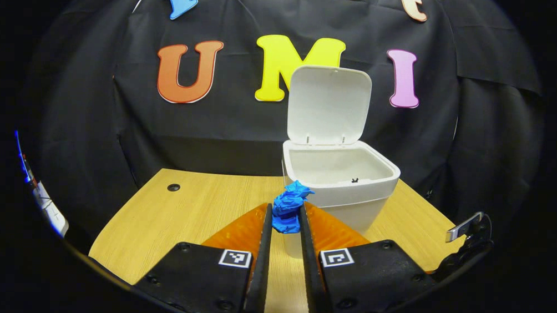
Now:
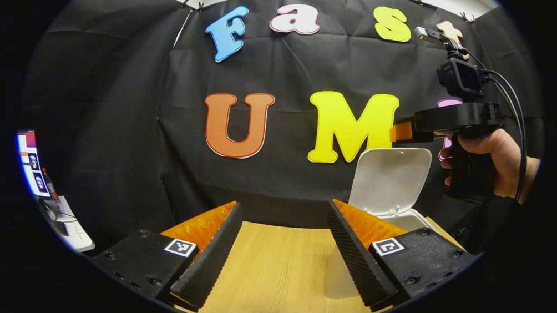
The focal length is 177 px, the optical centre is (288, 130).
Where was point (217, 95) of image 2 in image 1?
[169, 47]
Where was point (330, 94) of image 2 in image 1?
[277, 37]
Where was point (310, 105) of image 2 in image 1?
[257, 47]
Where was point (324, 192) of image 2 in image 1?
[273, 131]
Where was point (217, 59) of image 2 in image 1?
[172, 17]
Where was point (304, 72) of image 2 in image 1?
[253, 20]
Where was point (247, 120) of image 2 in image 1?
[196, 65]
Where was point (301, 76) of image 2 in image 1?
[250, 24]
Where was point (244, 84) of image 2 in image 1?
[195, 35]
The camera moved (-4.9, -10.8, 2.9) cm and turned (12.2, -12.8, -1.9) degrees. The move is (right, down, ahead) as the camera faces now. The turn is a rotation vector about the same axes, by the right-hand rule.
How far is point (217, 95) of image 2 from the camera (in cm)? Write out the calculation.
Same point in image 1: (169, 47)
Lens distortion: too large to triangulate
Estimated depth ≈ 65.6 cm
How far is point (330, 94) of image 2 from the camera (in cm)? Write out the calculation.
Same point in image 1: (277, 37)
Lens distortion: too large to triangulate
Estimated depth ≈ 62.6 cm
